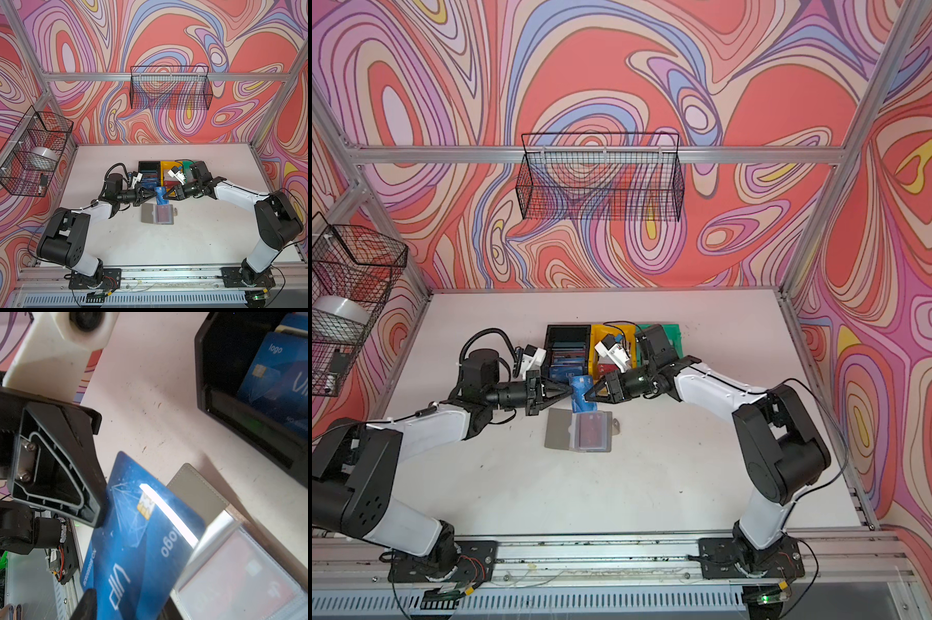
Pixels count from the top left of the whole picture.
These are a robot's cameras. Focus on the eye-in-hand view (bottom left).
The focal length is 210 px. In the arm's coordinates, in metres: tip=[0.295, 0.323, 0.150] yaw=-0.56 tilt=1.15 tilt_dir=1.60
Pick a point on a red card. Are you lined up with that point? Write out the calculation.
Red card: at (235, 584)
Going straight down, the gripper lands at: (125, 596)
Error right in the picture ≈ -0.010 m (measured parallel to the ground, though from here the point appears right of the landing spot)
Error up in the picture ≈ -0.001 m
Picture right, in the arm's axes = (cos(yaw), sin(yaw)) = (cos(-0.56), sin(-0.56)) = (0.847, -0.531)
Picture up, in the arm's axes = (-sin(yaw), cos(yaw)) = (0.531, 0.847)
Move = error right × picture right + error up × picture up = -0.010 × (0.847, -0.531) + (-0.001) × (0.531, 0.847) = (-0.009, 0.004) m
New position = tip + move = (0.295, 0.323) + (-0.009, 0.004) = (0.286, 0.327) m
Distance to move = √((-0.009)² + 0.004²) = 0.010 m
Lined up (within 0.02 m)? 0.010 < 0.02, so yes
